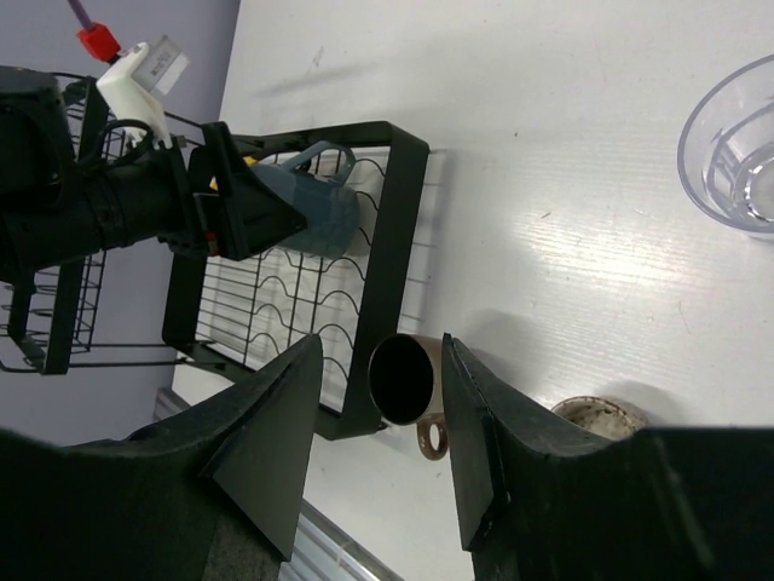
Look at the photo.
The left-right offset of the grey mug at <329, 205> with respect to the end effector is 0.06 m left.
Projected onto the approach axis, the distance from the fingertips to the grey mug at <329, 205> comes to 0.28 m.
